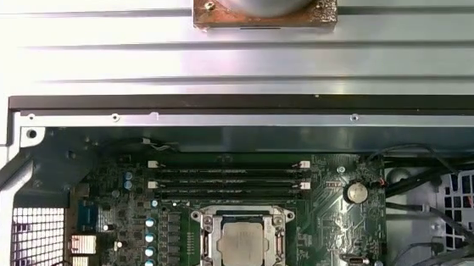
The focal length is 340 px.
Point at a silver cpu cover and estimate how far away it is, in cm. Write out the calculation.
Location: (243, 251)
Edges: (201, 244), (284, 244)
Apparent size = 284 − 201 = 83 px
Actual size ≈ 8.1 cm
Depth = focal length × actual size / apparent size = 340 × 8.1 / 83 = 33.2 cm
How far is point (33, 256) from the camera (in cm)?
25.4
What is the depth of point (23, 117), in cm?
19.6
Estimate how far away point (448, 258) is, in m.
0.261
